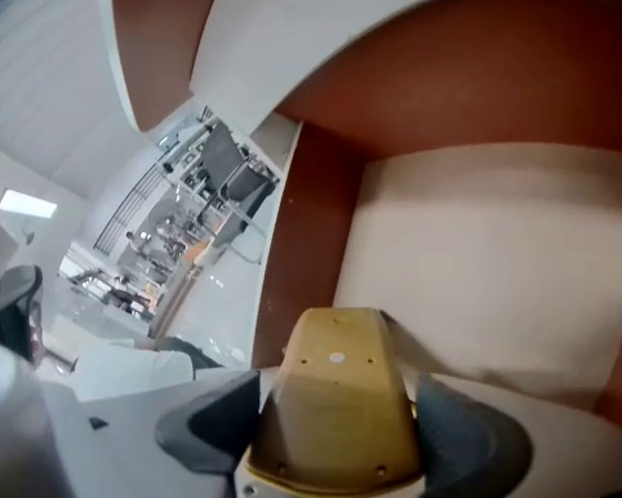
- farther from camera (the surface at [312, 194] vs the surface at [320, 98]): The surface at [312, 194].
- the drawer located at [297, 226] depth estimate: 20.3 centimeters.
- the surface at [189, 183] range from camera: 343.9 centimeters.
